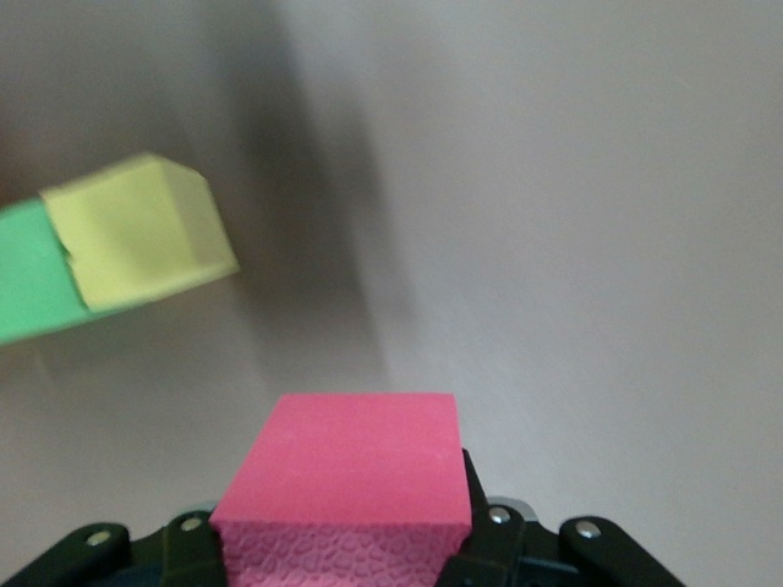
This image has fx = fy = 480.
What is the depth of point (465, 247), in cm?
28.9
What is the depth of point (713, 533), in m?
0.305
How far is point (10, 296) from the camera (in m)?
0.225
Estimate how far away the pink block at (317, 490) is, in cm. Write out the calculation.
True size ≈ 6.1 cm
Edge pixels: (228, 490), (466, 490)
Size in pixels = 466 − 228 = 238 px
Distance from the camera = focal length × true size ÷ size in pixels = 480 × 6.1 ÷ 238 = 12.3 cm
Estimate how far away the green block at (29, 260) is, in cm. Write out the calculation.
True size ≈ 6.1 cm
Edge pixels: (14, 205), (50, 330)
Size in pixels = √((50 − 14)² + (330 − 205)²) = 130 px
Distance from the camera = focal length × true size ÷ size in pixels = 480 × 6.1 ÷ 130 = 22.5 cm
